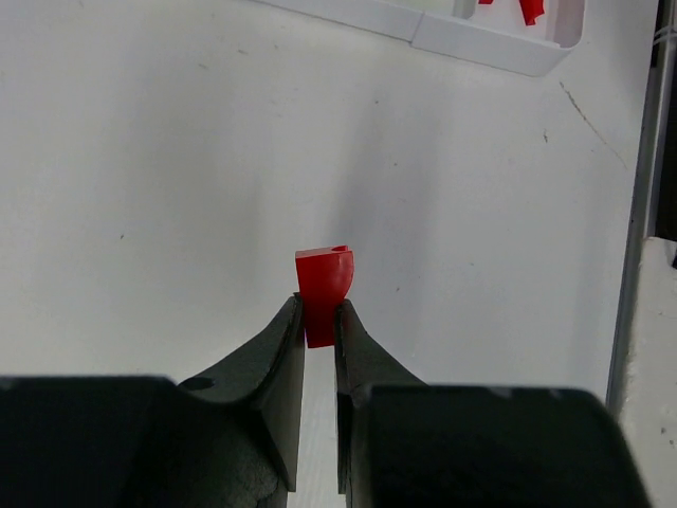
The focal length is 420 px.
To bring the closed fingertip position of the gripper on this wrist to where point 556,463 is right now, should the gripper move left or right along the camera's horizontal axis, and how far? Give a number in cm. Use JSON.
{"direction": "right", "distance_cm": 2.2}

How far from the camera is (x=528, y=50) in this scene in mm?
343

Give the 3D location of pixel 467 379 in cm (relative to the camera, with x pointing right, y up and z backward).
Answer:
(10.6, -10.0, -33.5)

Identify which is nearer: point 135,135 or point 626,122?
point 135,135

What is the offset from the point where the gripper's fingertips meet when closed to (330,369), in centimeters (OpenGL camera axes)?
(0.1, -7.1, -17.7)

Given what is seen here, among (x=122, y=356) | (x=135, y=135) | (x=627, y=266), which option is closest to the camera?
(x=122, y=356)

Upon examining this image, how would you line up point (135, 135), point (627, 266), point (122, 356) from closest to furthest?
1. point (122, 356)
2. point (135, 135)
3. point (627, 266)

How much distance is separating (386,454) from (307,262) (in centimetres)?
10.8

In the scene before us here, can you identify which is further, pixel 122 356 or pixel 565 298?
pixel 565 298

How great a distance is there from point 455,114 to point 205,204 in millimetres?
228

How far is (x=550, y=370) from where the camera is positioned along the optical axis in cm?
34.3

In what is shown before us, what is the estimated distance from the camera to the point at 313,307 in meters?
0.140

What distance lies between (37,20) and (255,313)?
0.989 ft

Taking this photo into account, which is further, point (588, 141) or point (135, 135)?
point (588, 141)

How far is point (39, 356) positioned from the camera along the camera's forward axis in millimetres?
307

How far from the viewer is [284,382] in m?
0.090

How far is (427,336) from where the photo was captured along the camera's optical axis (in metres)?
0.337

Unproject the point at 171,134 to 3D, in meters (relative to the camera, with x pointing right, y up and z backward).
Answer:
(-0.135, 0.100, -0.337)

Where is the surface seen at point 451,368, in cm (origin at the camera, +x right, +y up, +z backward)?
(9.3, -9.1, -33.5)

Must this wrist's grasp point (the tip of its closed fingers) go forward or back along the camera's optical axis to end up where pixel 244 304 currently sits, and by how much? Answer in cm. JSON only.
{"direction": "forward", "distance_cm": 17.7}

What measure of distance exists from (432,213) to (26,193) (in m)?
0.325

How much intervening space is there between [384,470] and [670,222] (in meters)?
0.440

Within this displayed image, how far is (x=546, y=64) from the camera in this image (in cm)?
35.6

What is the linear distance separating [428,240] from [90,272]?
0.271 meters

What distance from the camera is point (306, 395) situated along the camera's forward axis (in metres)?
0.322

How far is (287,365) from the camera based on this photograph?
95 mm

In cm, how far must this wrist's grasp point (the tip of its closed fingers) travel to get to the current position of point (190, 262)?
20.8
